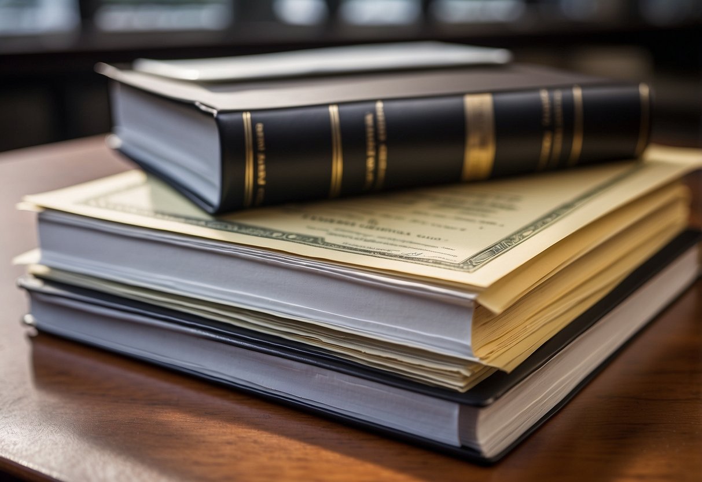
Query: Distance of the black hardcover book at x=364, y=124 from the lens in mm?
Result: 542
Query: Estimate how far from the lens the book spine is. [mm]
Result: 560
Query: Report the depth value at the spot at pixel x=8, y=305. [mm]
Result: 586
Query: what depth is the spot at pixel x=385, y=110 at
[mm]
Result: 548
